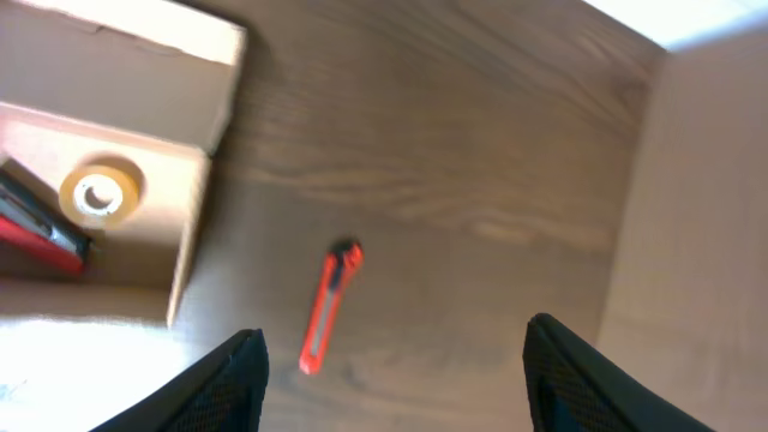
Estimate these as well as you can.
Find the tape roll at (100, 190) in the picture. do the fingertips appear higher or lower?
Lower
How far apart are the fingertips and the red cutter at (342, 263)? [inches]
Around 13.4 in
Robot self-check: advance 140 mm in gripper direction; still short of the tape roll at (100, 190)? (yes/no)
Yes
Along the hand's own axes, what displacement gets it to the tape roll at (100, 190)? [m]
0.255 m to the left / 0.054 m down / 0.253 m forward
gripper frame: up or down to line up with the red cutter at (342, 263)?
Down
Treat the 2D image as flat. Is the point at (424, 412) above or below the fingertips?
Below
